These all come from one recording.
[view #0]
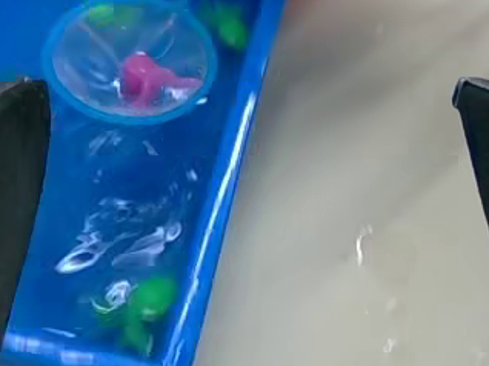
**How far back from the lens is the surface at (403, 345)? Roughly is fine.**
About 28 cm

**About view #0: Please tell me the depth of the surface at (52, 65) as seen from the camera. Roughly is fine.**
About 27 cm

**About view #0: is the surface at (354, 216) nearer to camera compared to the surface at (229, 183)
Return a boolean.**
False

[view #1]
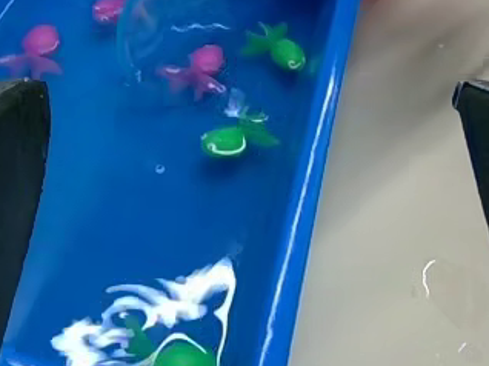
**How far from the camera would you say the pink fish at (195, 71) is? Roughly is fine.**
About 31 cm

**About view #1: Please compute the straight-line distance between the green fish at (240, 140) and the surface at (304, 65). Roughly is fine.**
About 6 cm

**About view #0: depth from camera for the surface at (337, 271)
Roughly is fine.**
About 29 cm

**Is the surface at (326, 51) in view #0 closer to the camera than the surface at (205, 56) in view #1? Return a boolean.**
False

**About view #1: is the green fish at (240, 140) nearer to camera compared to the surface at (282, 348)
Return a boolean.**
False

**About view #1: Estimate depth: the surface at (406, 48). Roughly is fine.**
About 36 cm

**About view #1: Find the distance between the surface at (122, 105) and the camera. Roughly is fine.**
About 30 cm

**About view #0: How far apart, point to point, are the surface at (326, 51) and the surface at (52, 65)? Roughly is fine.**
About 18 cm

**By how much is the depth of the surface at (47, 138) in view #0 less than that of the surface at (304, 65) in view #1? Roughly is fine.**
23 cm

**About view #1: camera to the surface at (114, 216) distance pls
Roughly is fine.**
About 27 cm

